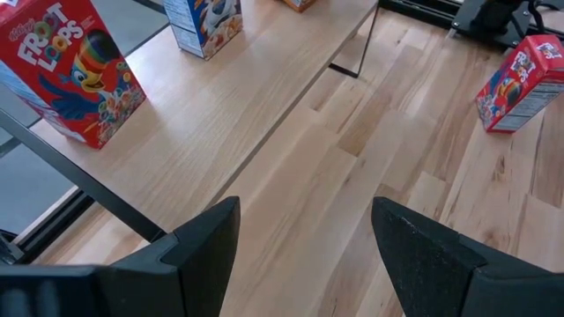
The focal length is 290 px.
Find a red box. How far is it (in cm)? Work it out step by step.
Position in the image: (65, 71)
Endpoints: (26, 102), (100, 19)
Size in the image = √((100 - 26)² + (102 - 19)²) = 111 px
True size ≈ 8.2 cm
Distance from the camera = focal length × true size / size in the image = 290 × 8.2 / 111 = 21.4 cm
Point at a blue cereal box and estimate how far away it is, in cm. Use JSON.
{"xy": [206, 20], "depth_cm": 28.8}
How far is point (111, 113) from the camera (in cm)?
25.6
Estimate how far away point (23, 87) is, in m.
0.190
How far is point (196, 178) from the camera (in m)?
0.244
